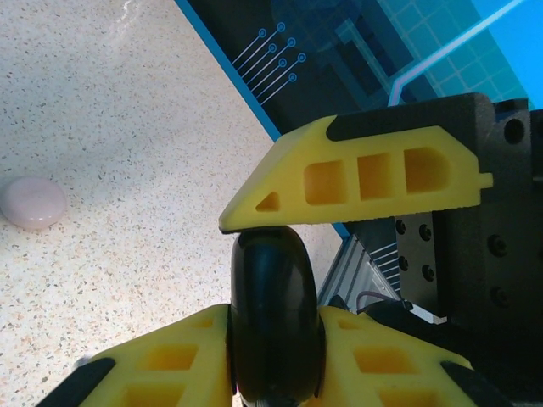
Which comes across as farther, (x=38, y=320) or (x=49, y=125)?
(x=49, y=125)

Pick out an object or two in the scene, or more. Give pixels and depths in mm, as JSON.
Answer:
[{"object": "black round charging case", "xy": [271, 314], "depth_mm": 71}, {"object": "pale pink case", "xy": [32, 203], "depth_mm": 283}]

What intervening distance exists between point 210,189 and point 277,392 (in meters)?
0.426

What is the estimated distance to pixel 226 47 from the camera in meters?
0.725

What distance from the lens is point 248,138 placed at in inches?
24.58

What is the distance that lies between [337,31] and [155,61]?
1.119 feet

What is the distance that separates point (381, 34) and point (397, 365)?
0.654 meters

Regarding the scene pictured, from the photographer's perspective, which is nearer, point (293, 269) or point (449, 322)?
point (293, 269)

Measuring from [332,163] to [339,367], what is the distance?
0.045m

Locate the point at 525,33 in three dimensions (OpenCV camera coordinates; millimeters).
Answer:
(402, -268, 518)

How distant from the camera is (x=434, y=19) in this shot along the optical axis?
1.829 ft

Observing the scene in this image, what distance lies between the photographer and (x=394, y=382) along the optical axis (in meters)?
0.060

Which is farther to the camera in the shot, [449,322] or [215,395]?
[449,322]

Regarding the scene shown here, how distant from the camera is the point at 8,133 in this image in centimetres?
31.3

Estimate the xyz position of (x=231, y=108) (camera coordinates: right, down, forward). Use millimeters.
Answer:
(-76, -179, 628)

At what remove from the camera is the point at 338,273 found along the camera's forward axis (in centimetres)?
63.6

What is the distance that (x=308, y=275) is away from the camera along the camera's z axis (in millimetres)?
77

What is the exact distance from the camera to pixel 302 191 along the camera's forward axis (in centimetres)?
8.0
